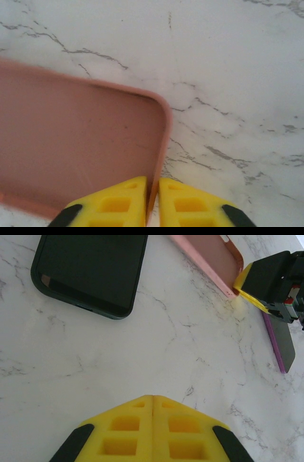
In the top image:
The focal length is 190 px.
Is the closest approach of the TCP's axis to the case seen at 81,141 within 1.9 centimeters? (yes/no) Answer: No.
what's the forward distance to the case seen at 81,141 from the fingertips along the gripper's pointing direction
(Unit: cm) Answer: 1.3 centimeters.
